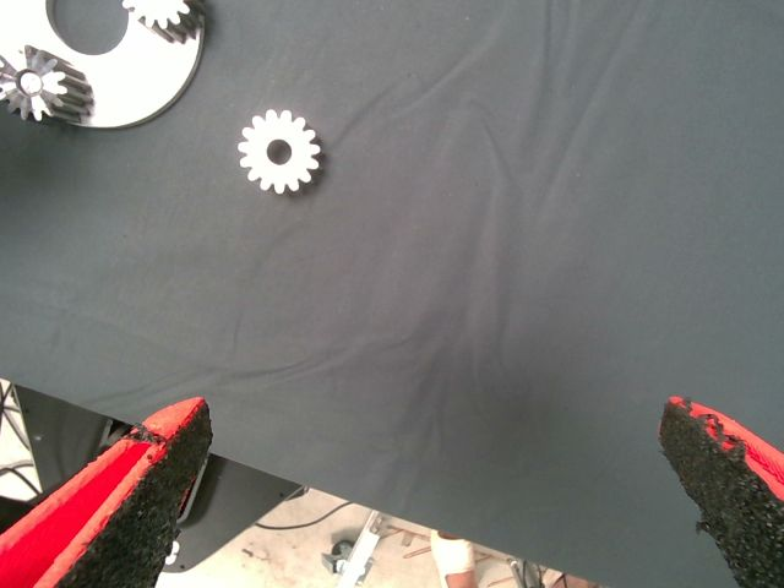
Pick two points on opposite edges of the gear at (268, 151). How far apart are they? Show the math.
Real size: about 5.0 cm
Edge pixels: (241, 151), (319, 151)
Size in the image = 319 - 241 = 78 px
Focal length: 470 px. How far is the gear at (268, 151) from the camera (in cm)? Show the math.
Depth = focal length * real size / size in the image = 470 * 5.0 / 78 = 30.1 cm
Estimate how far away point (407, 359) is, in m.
0.365
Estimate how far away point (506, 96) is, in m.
0.334
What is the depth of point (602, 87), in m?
0.338
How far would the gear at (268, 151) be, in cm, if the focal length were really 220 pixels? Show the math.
Depth = focal length * real size / size in the image = 220 * 5.0 / 78 = 14.1 cm
